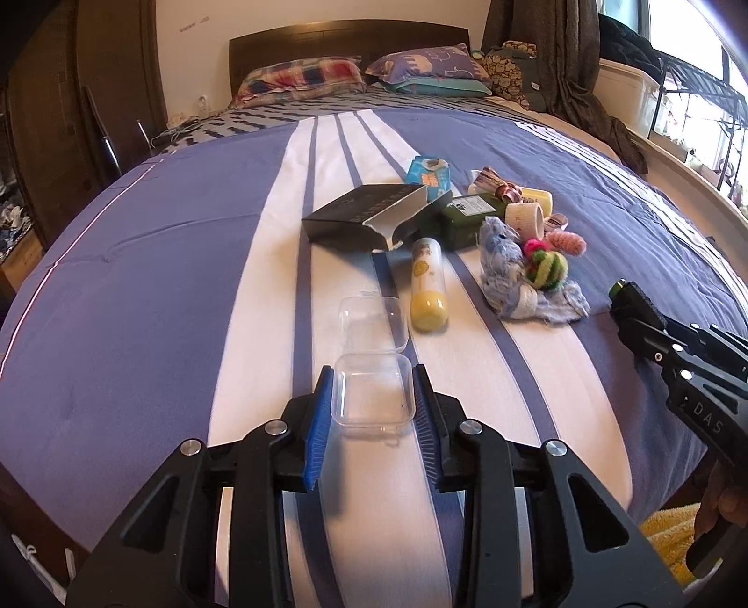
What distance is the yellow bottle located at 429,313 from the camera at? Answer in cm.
14.6 cm
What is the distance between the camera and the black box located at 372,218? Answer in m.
0.166 m
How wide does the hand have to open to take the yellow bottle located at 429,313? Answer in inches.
0.7 in
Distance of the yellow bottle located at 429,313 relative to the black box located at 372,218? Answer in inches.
2.6 in
